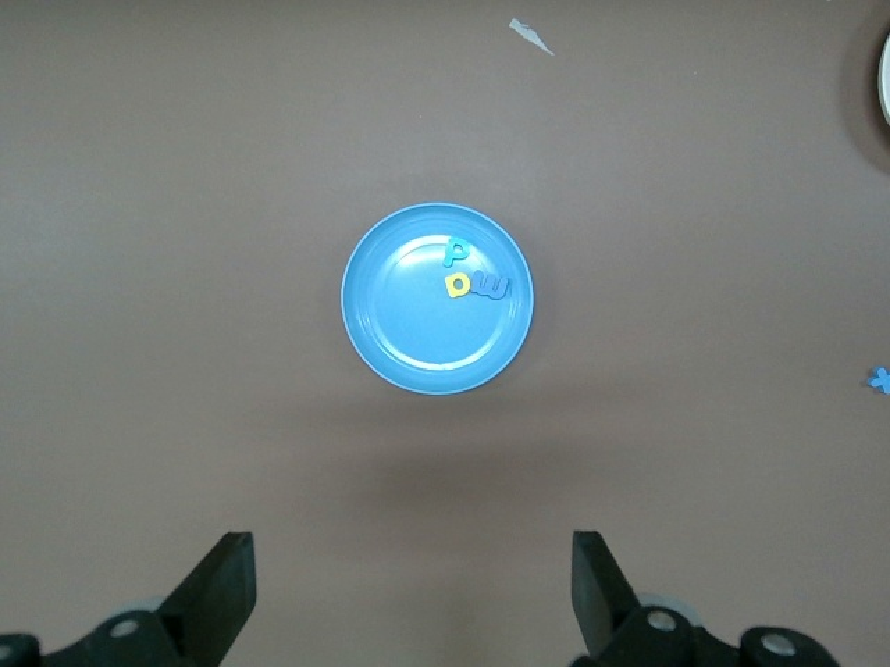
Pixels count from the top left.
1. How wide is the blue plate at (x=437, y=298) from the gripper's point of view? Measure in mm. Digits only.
198
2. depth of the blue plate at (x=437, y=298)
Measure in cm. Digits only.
57.0
